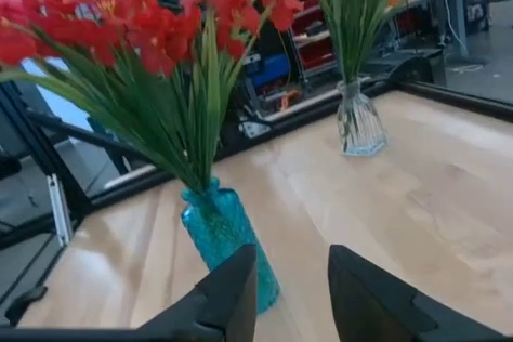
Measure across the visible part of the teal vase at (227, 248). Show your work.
True span ≈ 5.1 cm
Edges: (203, 260), (255, 236)
Span in pixels = sqrt((255 - 203)^2 + (260 - 236)^2) = 57 px
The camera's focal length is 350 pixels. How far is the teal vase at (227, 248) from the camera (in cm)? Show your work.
Depth = focal length * true span / span in pixels = 350 * 5.1 / 57 = 31.3 cm
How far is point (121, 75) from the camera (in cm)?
20.7
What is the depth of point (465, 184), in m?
0.39
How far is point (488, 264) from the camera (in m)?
0.28
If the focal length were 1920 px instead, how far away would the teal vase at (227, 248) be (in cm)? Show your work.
Depth = focal length * true span / span in pixels = 1920 * 5.1 / 57 = 171.8 cm
